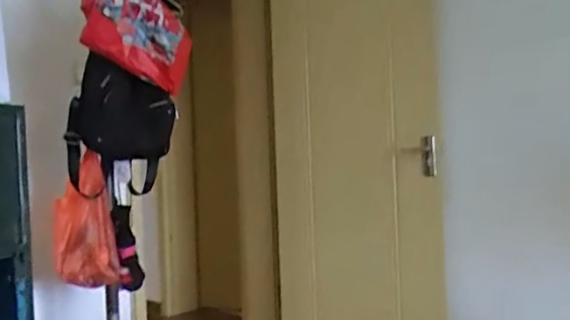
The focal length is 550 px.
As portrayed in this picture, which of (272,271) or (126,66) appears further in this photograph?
(272,271)

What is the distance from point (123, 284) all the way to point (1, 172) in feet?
1.48

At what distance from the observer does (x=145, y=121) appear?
1.38 meters

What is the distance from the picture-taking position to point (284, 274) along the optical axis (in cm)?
251.0

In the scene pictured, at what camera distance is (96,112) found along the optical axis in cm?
135.8

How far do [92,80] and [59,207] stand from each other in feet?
1.19

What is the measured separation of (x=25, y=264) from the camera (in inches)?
52.20

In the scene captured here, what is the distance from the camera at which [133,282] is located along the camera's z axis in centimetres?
155.4

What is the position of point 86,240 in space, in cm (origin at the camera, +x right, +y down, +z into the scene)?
(-52.4, 21.1, 145.2)

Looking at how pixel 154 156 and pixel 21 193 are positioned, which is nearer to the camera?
pixel 21 193

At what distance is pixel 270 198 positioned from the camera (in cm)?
255.4

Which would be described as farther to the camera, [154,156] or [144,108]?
[154,156]

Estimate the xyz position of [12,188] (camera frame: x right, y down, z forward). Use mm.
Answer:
(-648, 68, 1313)

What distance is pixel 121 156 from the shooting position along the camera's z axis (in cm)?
143.7

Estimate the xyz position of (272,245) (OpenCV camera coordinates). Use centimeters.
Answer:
(-6.0, 40.1, 259.4)

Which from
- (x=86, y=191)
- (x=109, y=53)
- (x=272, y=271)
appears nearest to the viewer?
(x=109, y=53)

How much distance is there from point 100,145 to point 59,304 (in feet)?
1.87

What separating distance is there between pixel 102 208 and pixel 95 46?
439 millimetres

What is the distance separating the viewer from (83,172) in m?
1.41

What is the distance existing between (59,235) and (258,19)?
1444mm

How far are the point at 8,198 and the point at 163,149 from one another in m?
0.39

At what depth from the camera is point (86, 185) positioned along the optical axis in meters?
1.41

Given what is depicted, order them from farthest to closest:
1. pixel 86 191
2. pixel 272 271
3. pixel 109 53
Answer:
pixel 272 271
pixel 86 191
pixel 109 53
